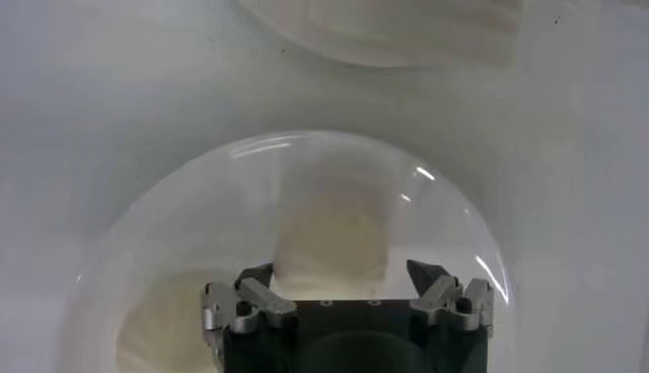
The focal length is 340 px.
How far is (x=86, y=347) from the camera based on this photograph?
203 millimetres

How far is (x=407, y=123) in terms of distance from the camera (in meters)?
0.250

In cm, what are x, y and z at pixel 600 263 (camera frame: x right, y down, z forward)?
(23.6, 6.3, 28.8)

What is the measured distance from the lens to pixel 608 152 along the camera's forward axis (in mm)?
284

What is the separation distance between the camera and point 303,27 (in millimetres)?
229

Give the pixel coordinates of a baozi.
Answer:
(335,228)

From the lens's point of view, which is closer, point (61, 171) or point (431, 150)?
point (61, 171)

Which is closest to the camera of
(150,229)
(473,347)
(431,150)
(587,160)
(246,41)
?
(473,347)

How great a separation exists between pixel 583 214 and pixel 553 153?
60mm

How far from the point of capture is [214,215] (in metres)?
0.218

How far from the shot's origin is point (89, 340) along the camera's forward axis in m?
0.203

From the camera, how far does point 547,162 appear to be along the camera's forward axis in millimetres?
274

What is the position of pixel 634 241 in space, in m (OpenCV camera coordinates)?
(0.269, 0.045, 0.293)

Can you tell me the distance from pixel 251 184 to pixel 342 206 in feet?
0.206

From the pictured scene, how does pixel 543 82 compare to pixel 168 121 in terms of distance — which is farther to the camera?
pixel 543 82

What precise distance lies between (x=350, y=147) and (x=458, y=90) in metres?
0.106

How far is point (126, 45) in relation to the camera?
21.3 centimetres

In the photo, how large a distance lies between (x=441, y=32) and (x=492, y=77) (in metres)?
0.054
